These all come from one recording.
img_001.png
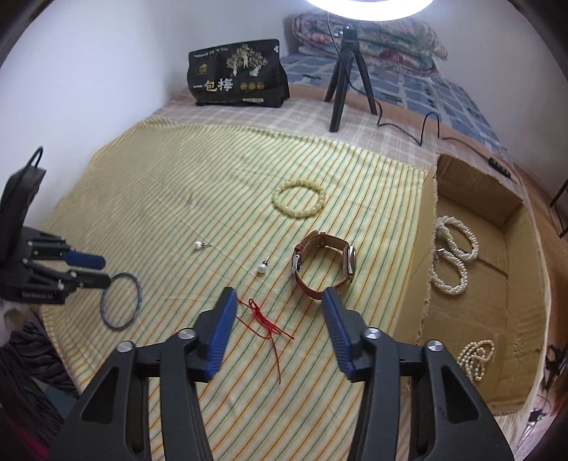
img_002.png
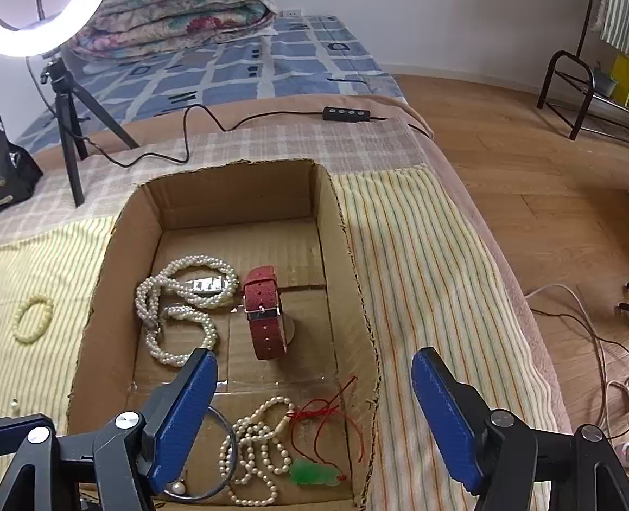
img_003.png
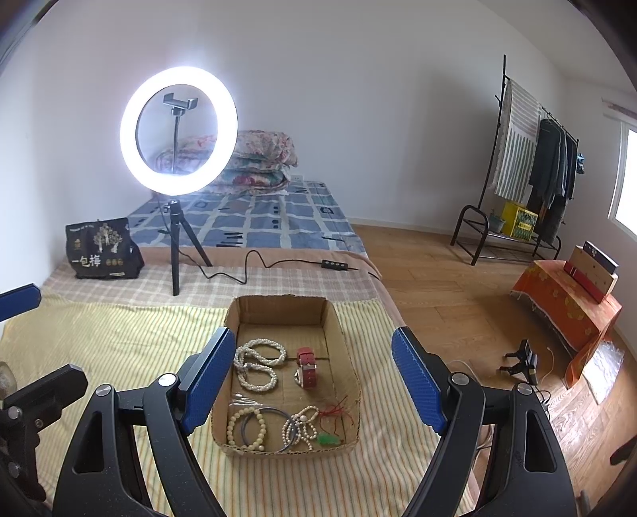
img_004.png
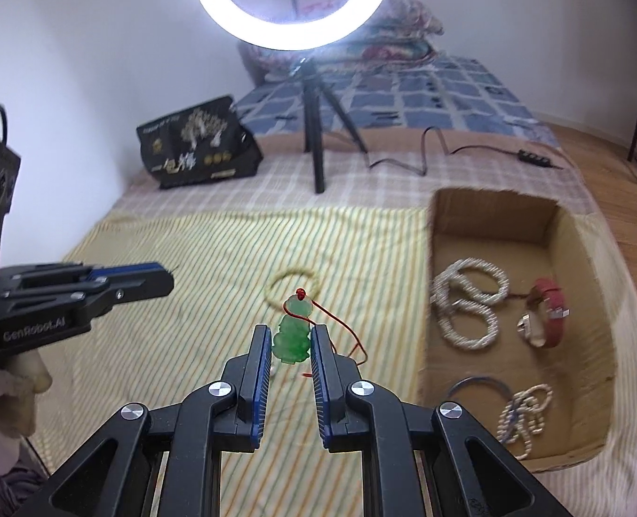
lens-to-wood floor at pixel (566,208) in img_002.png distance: 838mm
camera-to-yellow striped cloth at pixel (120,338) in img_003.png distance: 338mm
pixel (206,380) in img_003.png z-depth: 79mm
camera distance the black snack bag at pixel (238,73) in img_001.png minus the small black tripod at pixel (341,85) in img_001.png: 66mm
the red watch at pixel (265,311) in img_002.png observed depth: 190mm
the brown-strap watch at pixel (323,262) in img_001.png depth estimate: 203mm
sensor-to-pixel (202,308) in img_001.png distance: 186mm
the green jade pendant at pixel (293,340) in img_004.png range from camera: 121mm
